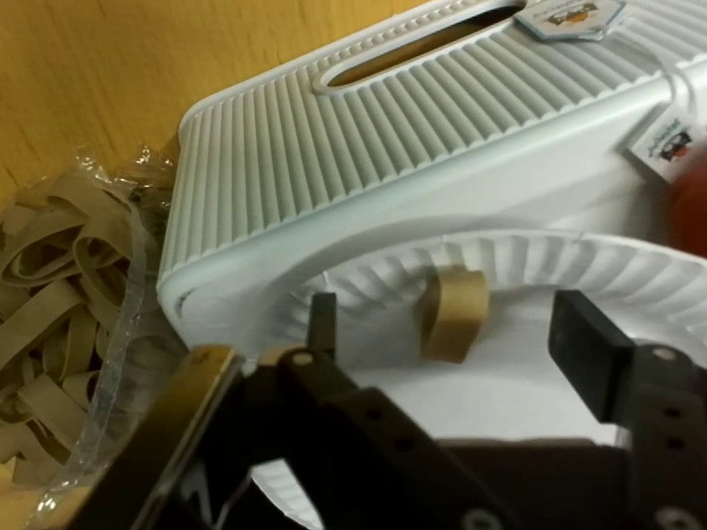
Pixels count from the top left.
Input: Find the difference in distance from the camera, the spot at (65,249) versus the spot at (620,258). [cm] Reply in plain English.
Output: Seen from the camera, the spot at (65,249) lies further off than the spot at (620,258) by about 7.1 cm.
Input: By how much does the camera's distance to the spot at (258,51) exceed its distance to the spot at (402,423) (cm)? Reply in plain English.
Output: With the spot at (402,423) set to zero depth, the spot at (258,51) sits at 21.2 cm.
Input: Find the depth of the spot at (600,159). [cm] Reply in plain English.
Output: The camera is separated from the spot at (600,159) by 18.0 cm.
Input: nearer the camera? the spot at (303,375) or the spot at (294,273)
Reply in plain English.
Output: From the camera's viewpoint, the closer of the spot at (303,375) and the spot at (294,273) is the spot at (303,375).
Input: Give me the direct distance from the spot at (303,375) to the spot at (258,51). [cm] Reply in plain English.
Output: Going straight from the spot at (303,375) to the spot at (258,51) covers 24.2 cm.
